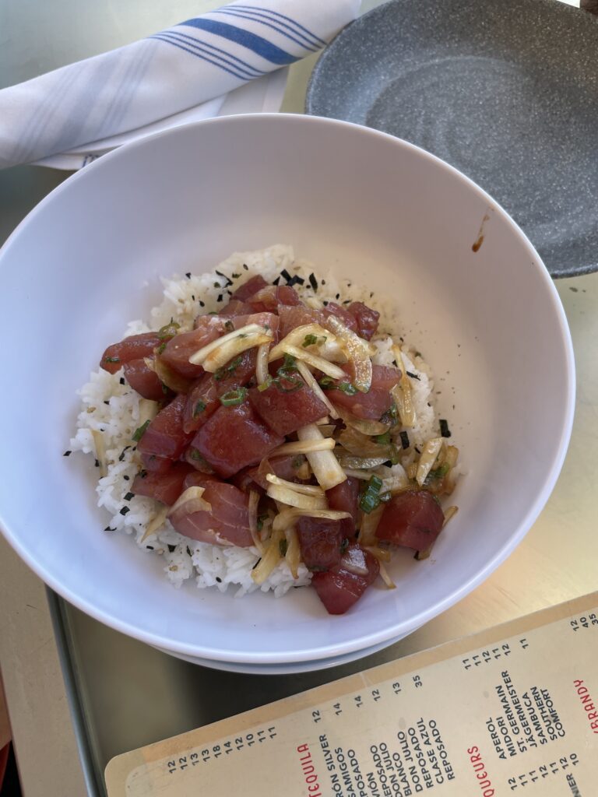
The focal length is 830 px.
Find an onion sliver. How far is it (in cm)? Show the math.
Position in the image: (226, 338)
Edge pixels: (189, 359), (265, 327)
Span in pixels = sqrt((265 - 189)^2 + (359 - 327)^2) = 82 px
Physical span ≈ 2.8 cm
Depth = focal length * physical span / span in pixels = 830 * 2.8 / 82 = 28.3 cm
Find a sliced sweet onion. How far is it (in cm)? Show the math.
Position in the image: (403, 393)
Edge pixels: (395, 345), (408, 428)
Span in pixels = sqrt((408 - 395)^2 + (428 - 345)^2) = 84 px
Physical span ≈ 3.1 cm
Depth = focal length * physical span / span in pixels = 830 * 3.1 / 84 = 30.6 cm
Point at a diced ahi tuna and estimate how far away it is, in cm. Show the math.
Position in the image: (235, 439)
Edge pixels: (195, 447), (280, 435)
Span in pixels = sqrt((280 - 195)^2 + (447 - 435)^2) = 86 px
Physical span ≈ 2.9 cm
Depth = focal length * physical span / span in pixels = 830 * 2.9 / 86 = 28.0 cm
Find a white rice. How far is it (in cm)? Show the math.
Position in the image: (124, 417)
Edge pixels: (131, 531), (325, 273)
Span in pixels = sqrt((325 - 131)^2 + (531 - 273)^2) = 323 px
Physical span ≈ 12.0 cm
Depth = focal length * physical span / span in pixels = 830 * 12.0 / 323 = 30.8 cm
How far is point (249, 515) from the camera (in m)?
0.28
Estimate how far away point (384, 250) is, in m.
0.34
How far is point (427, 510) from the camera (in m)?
0.29
